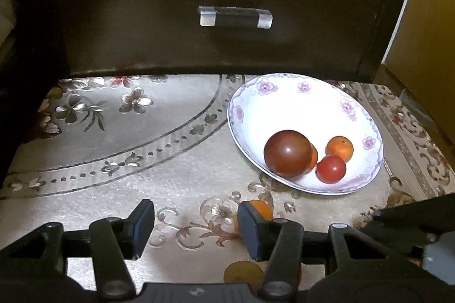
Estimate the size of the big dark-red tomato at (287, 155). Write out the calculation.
True span ≈ 4.0 cm
Edges: (272, 171), (306, 137)
Span in the image = sqrt((306 - 272)^2 + (171 - 137)^2) = 48 px
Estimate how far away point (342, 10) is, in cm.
30.8
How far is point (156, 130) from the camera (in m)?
0.300
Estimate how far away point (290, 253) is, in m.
0.078
